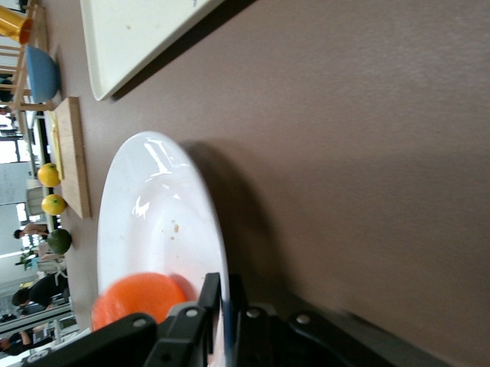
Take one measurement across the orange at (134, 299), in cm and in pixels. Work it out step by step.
Actual span ≈ 6.5 cm
Opposite edges: (94, 304), (187, 293)
Span in pixels = √((187 - 94)² + (304 - 293)²) = 94 px
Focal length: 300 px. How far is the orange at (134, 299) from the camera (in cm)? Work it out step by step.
Depth = focal length × actual span / span in pixels = 300 × 6.5 / 94 = 20.7 cm
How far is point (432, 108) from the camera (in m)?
0.088
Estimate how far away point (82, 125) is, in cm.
55.0
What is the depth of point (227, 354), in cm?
12.2
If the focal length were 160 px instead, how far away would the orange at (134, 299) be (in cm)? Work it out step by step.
Depth = focal length × actual span / span in pixels = 160 × 6.5 / 94 = 11.1 cm
